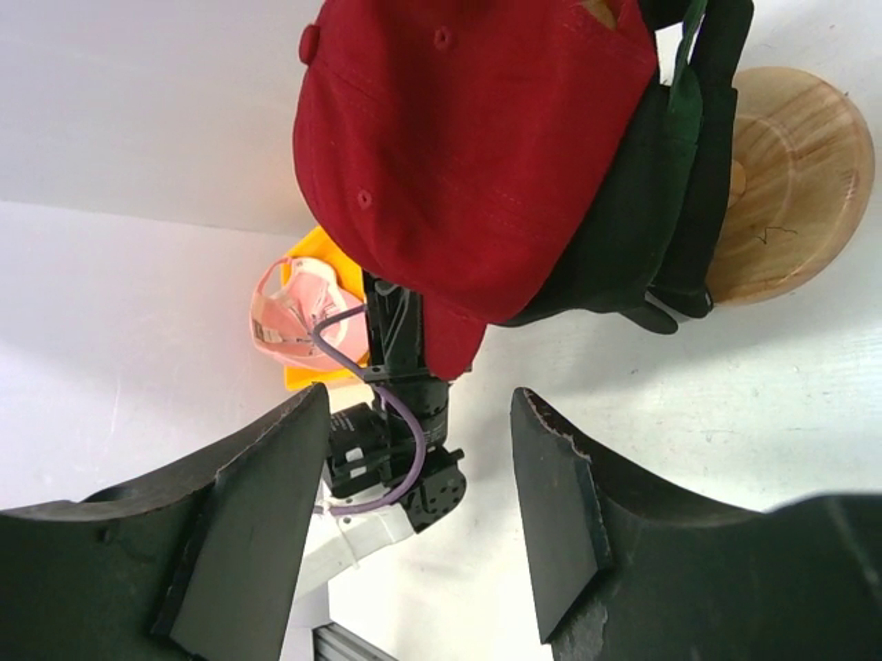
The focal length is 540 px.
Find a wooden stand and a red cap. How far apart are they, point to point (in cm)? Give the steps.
Wooden stand: at (804, 168), depth ≈ 31.5 cm
Red cap: at (460, 124), depth ≈ 21.7 cm
Difference in the image plane ≈ 20.6 cm
Depth difference = 31.5 - 21.7 = 9.8 cm
Total distance = √(difference in the image plane² + depth difference²) = √(20.6² + 9.8²) = 22.8 cm
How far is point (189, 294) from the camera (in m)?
0.960
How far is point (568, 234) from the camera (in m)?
0.214
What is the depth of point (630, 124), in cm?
19.8
